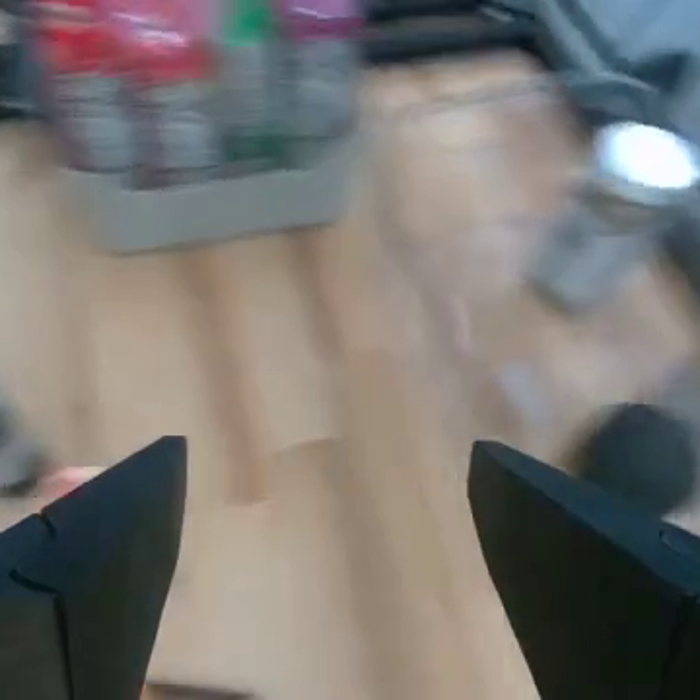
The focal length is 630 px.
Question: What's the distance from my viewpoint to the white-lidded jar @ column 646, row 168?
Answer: 30.7 cm.

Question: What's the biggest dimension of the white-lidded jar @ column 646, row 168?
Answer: 11.5 cm.

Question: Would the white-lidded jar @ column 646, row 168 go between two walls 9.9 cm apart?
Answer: Yes.

